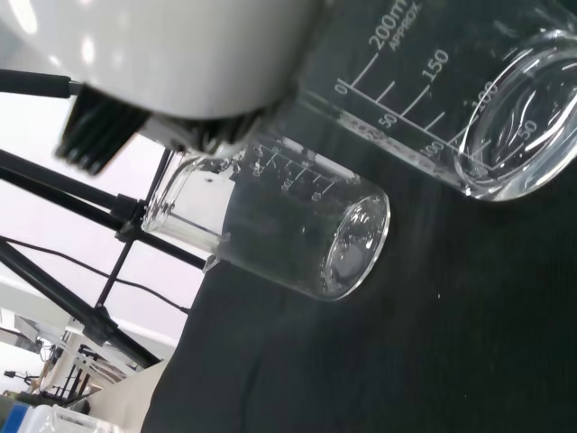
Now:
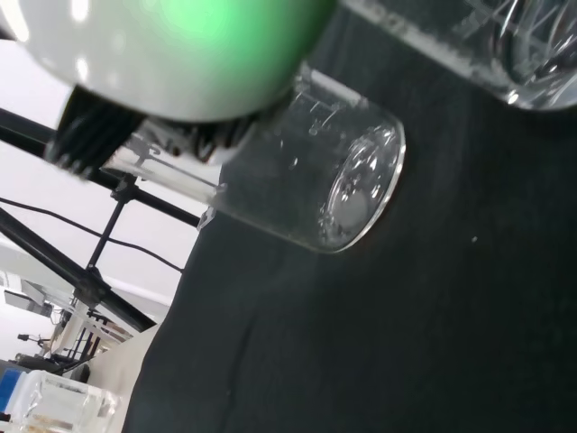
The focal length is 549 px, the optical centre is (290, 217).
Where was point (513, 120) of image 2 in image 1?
[469, 204]
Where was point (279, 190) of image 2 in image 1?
[288, 248]
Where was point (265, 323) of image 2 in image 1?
[272, 359]
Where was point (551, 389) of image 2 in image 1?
[488, 406]
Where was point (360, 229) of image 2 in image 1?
[354, 282]
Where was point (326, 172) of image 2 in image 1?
[325, 233]
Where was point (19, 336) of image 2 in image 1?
[5, 373]
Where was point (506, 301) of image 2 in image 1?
[461, 343]
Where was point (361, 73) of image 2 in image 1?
[354, 145]
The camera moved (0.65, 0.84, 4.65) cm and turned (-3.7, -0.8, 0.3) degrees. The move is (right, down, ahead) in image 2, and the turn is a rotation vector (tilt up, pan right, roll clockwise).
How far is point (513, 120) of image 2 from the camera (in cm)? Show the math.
Same point in image 1: (469, 204)
Lens distortion: small
With the camera's turn undone = (469, 204) rotated by (3.7, 0.8, -0.3) degrees = (478, 167)
Disparity in y = 167 - 120 = 47 px
Pixels from centre = 167 - 217 = -50 px
Depth = (focal length * move down - pixels from centre * move ahead) / disparity = (549 * 0.84 - (-50) * 4.65) / 47 = (461.16 - (-232.5)) / 47 = 693.66 / 47 = 14.8 cm
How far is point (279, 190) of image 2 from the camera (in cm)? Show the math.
Same point in image 1: (288, 248)
Lens distortion: small
With the camera's turn undone = (288, 248) rotated by (3.7, 0.8, -0.3) degrees = (296, 213)
Disparity in y = 213 - 190 = 23 px
Pixels from centre = 213 - 217 = -4 px
Depth = (focal length * move down - pixels from centre * move ahead) / disparity = (549 * 0.84 - (-4) * 4.65) / 23 = (461.16 - (-18.6)) / 23 = 479.76 / 23 = 20.9 cm
